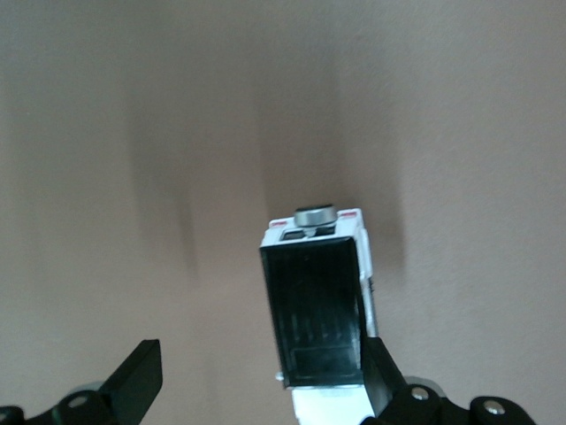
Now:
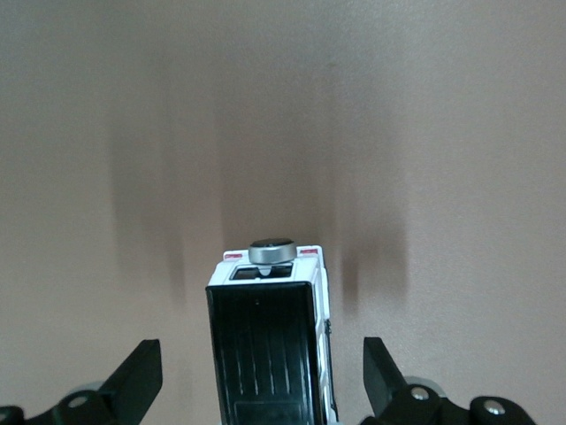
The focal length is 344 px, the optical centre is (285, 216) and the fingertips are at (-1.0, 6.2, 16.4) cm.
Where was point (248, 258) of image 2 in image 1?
[294, 222]
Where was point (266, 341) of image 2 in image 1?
[316, 293]
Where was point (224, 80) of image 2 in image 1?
[258, 62]
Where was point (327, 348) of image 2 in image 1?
[371, 302]
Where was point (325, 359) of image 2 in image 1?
[369, 310]
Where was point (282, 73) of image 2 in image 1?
[312, 50]
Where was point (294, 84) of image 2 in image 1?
[324, 60]
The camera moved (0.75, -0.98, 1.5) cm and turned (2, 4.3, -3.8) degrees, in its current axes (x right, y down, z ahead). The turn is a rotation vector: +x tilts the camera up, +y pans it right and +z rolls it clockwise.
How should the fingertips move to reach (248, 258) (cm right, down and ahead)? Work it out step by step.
Match in image 1: (294, 222)
Lens distortion: small
Without the rotation = (294, 222) rotated by (-2, -4.3, 3.8) degrees = (267, 234)
Parallax in y = 234 - 258 = -24 px
Pixels from centre = 234 - 216 = 18 px
Depth = (focal length * move down - pixels from centre * move ahead) / parallax = (344 * (-0.98) - 18 * 1.5) / (-24) = (-337.12 - 27) / (-24) = -364.12 / (-24) = 15.2 cm
Right of the camera = (x - centre x) * depth / focal length = (248 - 285) * 15.2 / 344 = -1.6 cm
Down from the camera = (y - centre y) * depth / focal length = (258 - 216) * 15.2 / 344 = 1.9 cm
Offset = (right, down, depth) - fingertips = (-1.6, 1.9, 15.2) - (-1.0, 6.2, 16.4) = (-0.6, -4.3, -1.2) cm
Between the fingers? no
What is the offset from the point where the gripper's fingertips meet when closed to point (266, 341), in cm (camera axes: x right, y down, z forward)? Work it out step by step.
Match in image 1: (316, 293)
Lens distortion: small
Without the rotation = (316, 293) rotated by (-2, -4.3, 3.8) degrees = (285, 306)
Parallax in y = 306 - 341 = -35 px
Pixels from centre = 306 - 216 = 90 px
Depth = (focal length * move down - pixels from centre * move ahead) / parallax = (344 * (-0.98) - 90 * 1.5) / (-35) = (-337.12 - 135) / (-35) = -472.12 / (-35) = 13.5 cm
Right of the camera = (x - centre x) * depth / focal length = (266 - 285) * 13.5 / 344 = -0.7 cm
Down from the camera = (y - centre y) * depth / focal length = (341 - 216) * 13.5 / 344 = 4.9 cm
Offset = (right, down, depth) - fingertips = (-0.7, 4.9, 13.5) - (-1.0, 6.2, 16.4) = (0.3, -1.3, -2.9) cm
Between the fingers? maybe
